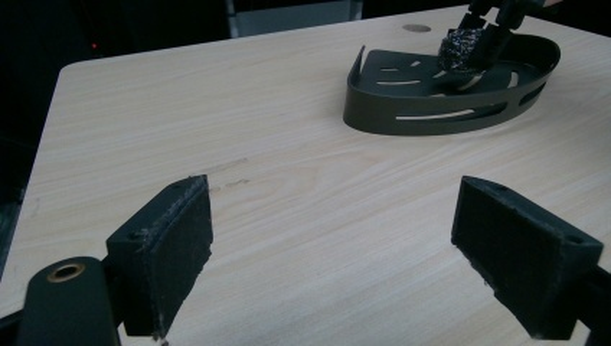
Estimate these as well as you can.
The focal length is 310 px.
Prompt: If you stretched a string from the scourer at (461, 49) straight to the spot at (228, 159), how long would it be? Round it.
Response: Best guess: 0.26 m.

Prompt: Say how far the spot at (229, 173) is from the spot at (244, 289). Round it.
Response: My estimate is 0.11 m.

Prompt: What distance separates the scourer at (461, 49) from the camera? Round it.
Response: It's roughly 0.32 m from the lens.

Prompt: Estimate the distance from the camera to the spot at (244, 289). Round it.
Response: It's about 0.19 m away.

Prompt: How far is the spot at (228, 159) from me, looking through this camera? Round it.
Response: Approximately 0.28 m.

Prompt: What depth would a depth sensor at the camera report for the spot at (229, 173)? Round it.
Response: It's 0.26 m away.

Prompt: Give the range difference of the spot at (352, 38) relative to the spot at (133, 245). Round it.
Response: The spot at (352, 38) is 0.43 m farther back.

